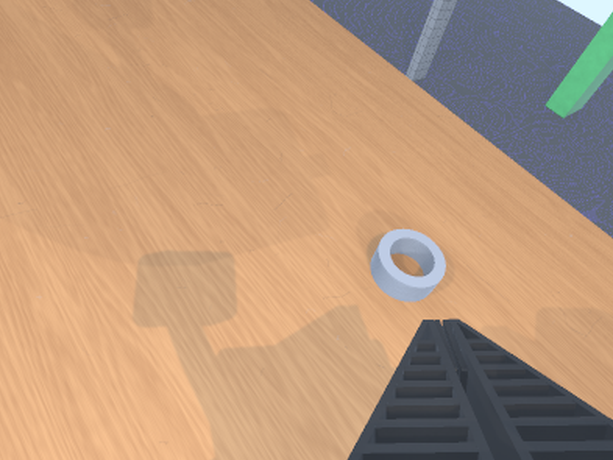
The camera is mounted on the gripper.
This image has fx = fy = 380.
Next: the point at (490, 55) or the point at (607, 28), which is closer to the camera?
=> The point at (607, 28).
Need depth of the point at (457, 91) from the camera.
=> 1.94 m.
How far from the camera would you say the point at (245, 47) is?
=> 0.42 m.
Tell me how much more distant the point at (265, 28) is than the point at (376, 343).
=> 0.23 m.
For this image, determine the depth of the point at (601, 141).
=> 1.89 m.
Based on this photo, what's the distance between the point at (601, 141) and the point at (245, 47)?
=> 2.29 m.
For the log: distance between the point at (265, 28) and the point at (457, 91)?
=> 1.80 m.
